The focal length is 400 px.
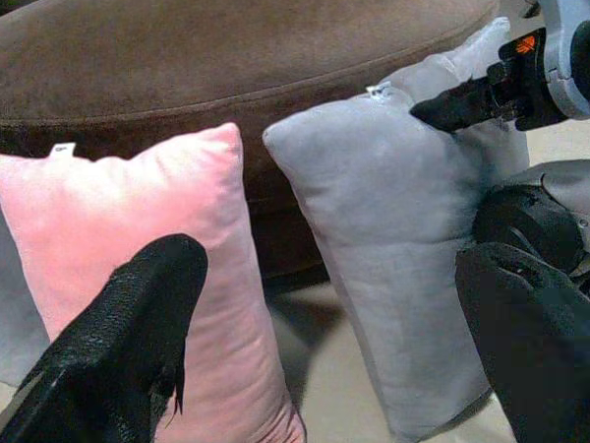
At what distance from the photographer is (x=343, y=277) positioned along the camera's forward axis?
395 millimetres

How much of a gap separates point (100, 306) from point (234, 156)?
28.6 cm

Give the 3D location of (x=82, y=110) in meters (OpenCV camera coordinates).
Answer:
(-0.202, -0.105, 0.378)

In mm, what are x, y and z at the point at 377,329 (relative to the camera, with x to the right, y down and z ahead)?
(82, 109, 401)

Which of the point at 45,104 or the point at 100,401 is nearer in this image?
the point at 100,401

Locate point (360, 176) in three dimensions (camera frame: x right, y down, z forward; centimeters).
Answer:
(5.3, -3.6, 32.5)

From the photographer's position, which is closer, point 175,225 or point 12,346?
point 175,225

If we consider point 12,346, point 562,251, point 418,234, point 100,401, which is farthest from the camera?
point 12,346

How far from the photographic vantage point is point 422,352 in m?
0.40

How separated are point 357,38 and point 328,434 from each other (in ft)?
1.48

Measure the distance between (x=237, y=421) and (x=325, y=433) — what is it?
13.5 centimetres

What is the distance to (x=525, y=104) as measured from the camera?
0.26 metres

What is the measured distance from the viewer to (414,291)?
0.36m

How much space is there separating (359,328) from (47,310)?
12.40 inches

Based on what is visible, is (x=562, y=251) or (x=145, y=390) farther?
(x=562, y=251)

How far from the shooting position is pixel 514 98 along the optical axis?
26.1cm

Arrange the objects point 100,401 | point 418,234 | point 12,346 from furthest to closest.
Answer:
point 12,346 → point 418,234 → point 100,401

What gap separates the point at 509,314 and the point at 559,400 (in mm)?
17

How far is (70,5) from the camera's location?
17.50 inches

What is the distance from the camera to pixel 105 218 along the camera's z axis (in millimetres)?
330

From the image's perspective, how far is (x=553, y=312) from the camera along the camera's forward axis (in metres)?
0.07

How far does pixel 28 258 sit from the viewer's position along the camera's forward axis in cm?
37.7

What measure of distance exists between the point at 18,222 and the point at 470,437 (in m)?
0.54
